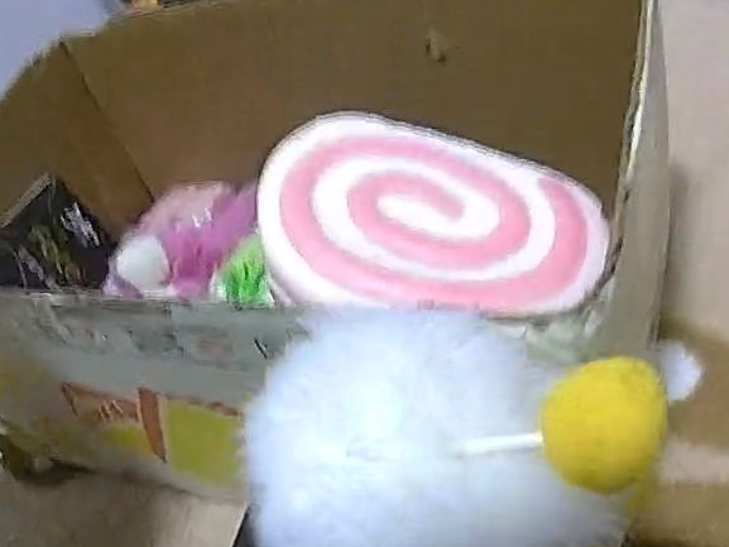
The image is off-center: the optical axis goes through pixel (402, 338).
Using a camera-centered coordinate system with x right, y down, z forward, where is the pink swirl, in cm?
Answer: [1.1, -1.2, 15.5]
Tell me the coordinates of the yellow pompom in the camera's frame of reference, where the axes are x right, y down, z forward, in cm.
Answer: [2.2, 0.9, 8.4]
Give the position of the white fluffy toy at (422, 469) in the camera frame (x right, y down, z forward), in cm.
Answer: [0.2, 1.7, 9.3]
